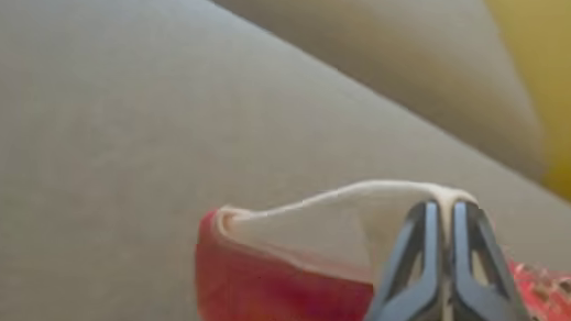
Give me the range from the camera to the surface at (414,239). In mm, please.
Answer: 94 mm.
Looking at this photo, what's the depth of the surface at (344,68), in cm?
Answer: 62.5 cm.
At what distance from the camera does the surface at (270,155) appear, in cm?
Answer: 32.2 cm.
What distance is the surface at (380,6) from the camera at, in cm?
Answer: 67.4 cm.
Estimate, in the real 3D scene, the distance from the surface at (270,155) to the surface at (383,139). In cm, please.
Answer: 11.8 cm.
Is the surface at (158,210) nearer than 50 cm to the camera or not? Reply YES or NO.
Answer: YES.
